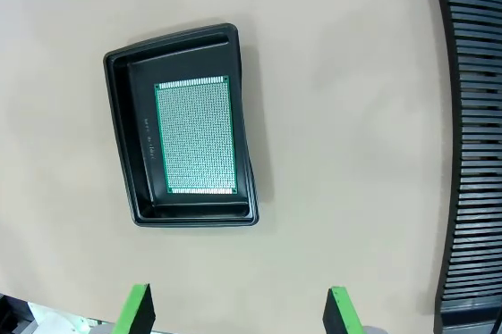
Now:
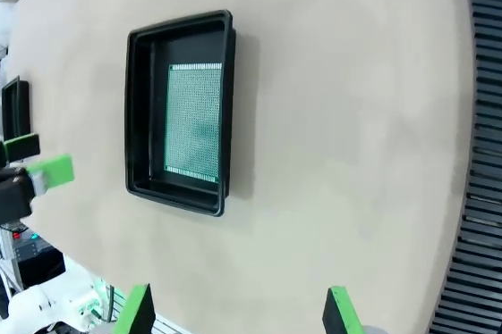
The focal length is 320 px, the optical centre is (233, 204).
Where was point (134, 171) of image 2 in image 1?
[138, 201]
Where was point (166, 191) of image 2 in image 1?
[184, 214]
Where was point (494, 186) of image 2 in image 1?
[479, 147]
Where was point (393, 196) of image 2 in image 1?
[401, 169]
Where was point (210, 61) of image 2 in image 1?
[209, 75]
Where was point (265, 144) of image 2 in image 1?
[281, 147]
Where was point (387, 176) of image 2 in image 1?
[394, 155]
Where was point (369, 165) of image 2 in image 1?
[379, 149]
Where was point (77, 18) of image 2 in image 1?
[12, 48]
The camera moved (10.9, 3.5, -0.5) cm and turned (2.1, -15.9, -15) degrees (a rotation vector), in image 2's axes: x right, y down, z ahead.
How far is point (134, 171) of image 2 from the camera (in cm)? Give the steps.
Same point in image 1: (138, 201)
Lens distortion: small
With the camera's turn undone = (138, 201) rotated by (-2.1, 15.9, 15) degrees = (231, 200)
Shift in x = 231 - 134 = 97 px
Pixels from centre = 231 - 233 = -2 px
Depth = (focal length * move right - pixels from centre * move ahead) / shift = (320 * 10.9 - (-2) * (-0.5)) / 97 = (3488 - 1) / 97 = 3487 / 97 = 35.9 cm
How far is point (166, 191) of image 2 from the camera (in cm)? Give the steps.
Same point in image 1: (184, 214)
Lens distortion: small
With the camera's turn undone = (184, 214) rotated by (-2.1, 15.9, 15) degrees = (270, 224)
Shift in x = 270 - 166 = 104 px
Pixels from centre = 270 - 233 = 37 px
Depth = (focal length * move right - pixels from centre * move ahead) / shift = (320 * 10.9 - 37 * (-0.5)) / 104 = (3488 - (-18.5)) / 104 = 3506.5 / 104 = 33.7 cm
